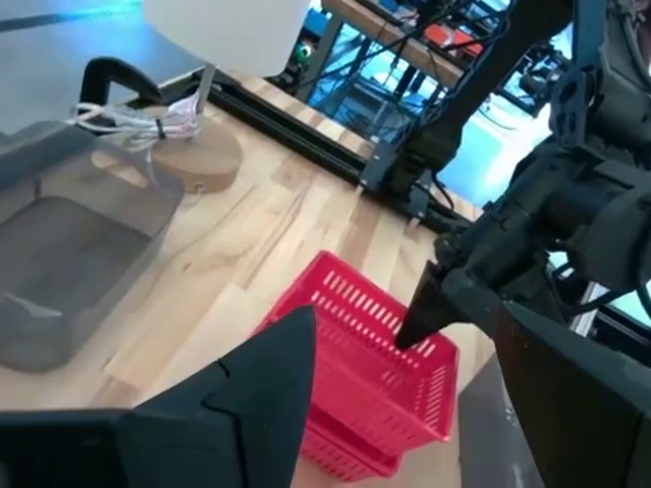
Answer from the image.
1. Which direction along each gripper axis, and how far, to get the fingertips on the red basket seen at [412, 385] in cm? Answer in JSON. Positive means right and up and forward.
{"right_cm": 3.3, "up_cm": -20.2, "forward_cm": 24.2}
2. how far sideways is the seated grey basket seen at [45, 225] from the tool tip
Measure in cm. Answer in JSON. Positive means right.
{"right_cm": -31.2}
